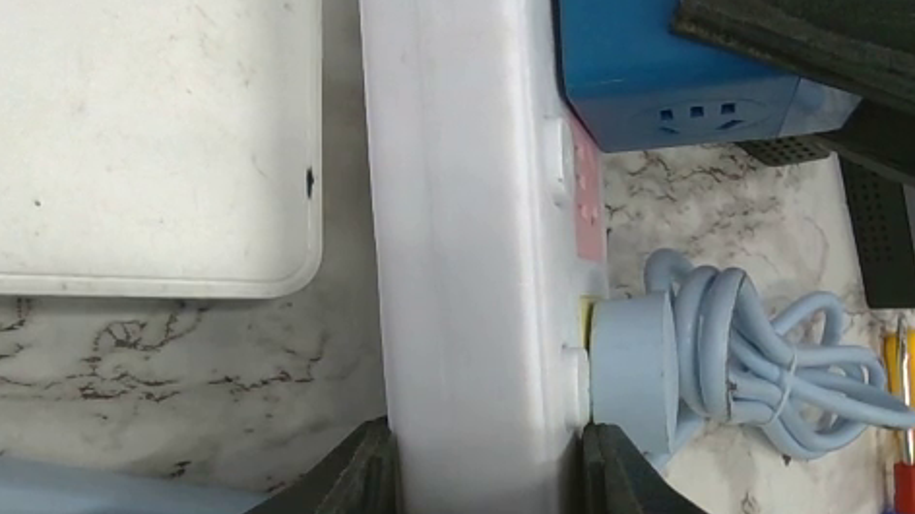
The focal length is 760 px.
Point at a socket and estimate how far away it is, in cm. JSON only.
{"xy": [472, 163], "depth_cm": 12.5}
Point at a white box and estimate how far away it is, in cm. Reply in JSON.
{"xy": [95, 88], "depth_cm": 12.2}
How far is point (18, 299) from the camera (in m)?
0.135
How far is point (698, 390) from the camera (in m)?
0.201
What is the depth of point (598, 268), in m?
0.170
